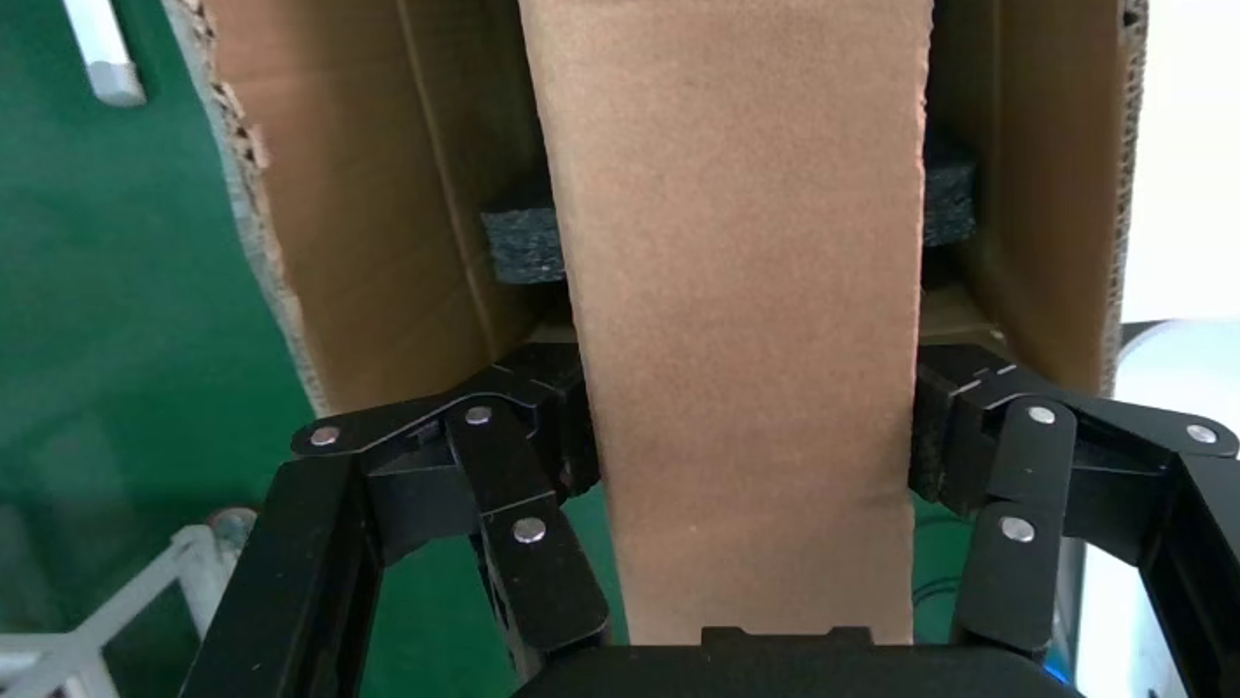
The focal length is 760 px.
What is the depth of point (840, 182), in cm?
11.3
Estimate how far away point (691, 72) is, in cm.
10.7
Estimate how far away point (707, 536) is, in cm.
13.7
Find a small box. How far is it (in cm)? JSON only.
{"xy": [728, 207], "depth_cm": 11.5}
